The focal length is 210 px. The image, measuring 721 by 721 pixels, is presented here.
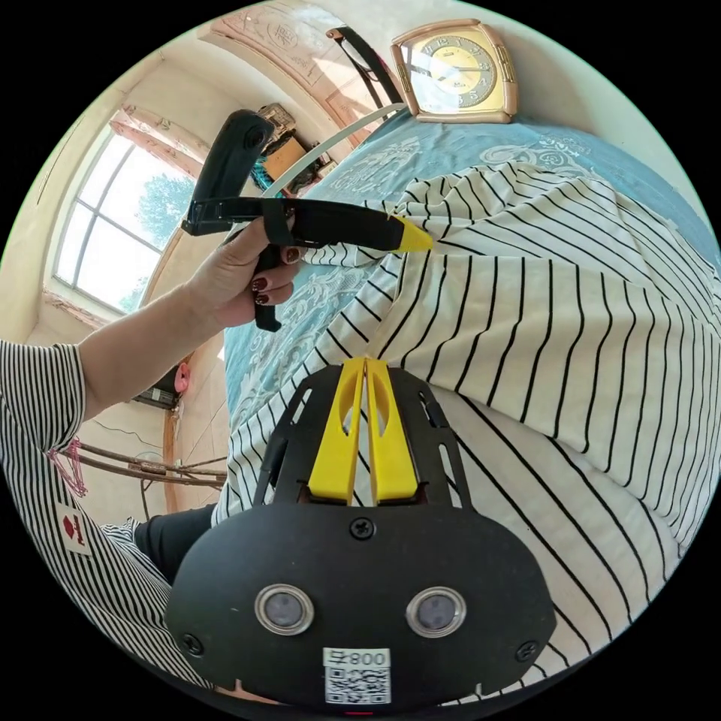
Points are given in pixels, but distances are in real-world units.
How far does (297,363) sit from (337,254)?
0.743ft

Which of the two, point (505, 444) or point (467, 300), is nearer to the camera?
point (505, 444)

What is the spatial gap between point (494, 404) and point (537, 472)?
77 millimetres

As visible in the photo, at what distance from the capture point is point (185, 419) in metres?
2.866

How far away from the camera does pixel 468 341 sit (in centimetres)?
20.6

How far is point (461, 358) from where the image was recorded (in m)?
0.205

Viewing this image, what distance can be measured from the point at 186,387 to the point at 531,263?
15.886ft

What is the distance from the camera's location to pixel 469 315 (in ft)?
0.700

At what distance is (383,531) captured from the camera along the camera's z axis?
0.144ft

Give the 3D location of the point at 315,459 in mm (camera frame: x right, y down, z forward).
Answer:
(-16, 32, 67)

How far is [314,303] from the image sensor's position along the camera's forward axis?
1.243ft

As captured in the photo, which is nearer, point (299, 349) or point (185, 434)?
point (299, 349)

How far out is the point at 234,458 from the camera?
0.324 meters

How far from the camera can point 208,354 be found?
2953 mm

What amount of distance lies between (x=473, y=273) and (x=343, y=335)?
191 millimetres

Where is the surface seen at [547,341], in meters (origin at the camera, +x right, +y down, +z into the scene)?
(0.186, -0.024, 0.159)

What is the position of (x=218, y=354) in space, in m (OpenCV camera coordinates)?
(-2.062, -0.153, 2.617)

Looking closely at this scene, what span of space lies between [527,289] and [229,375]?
23.84 inches

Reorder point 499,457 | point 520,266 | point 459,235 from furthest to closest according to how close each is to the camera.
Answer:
1. point 459,235
2. point 520,266
3. point 499,457

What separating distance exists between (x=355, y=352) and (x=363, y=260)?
0.556ft

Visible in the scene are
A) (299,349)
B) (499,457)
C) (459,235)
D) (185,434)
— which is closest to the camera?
(499,457)

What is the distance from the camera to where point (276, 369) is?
0.368m

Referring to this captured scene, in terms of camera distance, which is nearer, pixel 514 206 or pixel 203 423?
pixel 514 206
